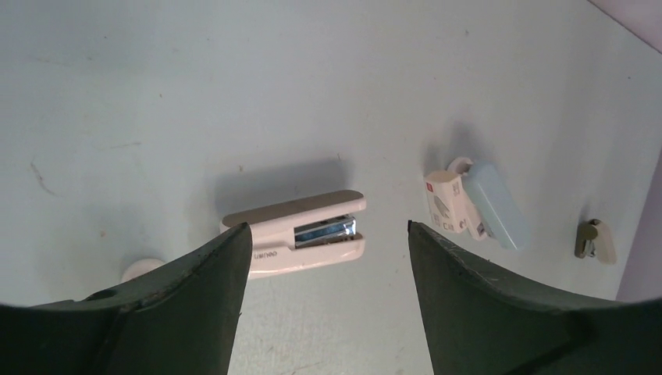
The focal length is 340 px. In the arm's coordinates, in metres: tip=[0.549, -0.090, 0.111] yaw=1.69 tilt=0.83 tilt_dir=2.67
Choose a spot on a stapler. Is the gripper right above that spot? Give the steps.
Stapler: pixel (307, 237)
Spot straight below the gripper: (258, 189)
Gap right in the image: about 0.024 m
Gap up in the image: about -0.033 m
Image right, in the arm's axes = (cos(yaw), sin(yaw)) = (cos(1.69), sin(1.69)) = (-0.119, 0.993)
Image up, in the arm's axes = (-sin(yaw), cos(yaw)) = (-0.993, -0.119)
Move = gap right * image right + gap up * image up = 0.024 * (-0.119, 0.993) + (-0.033) * (-0.993, -0.119) = (0.030, 0.028) m
New position = tip + move = (0.549, -0.090) + (0.030, 0.028) = (0.579, -0.062) m
Distance to move = sqrt(0.030^2 + 0.028^2) = 0.041 m
Lined up (within 0.02 m)? 0.041 >= 0.02, so no
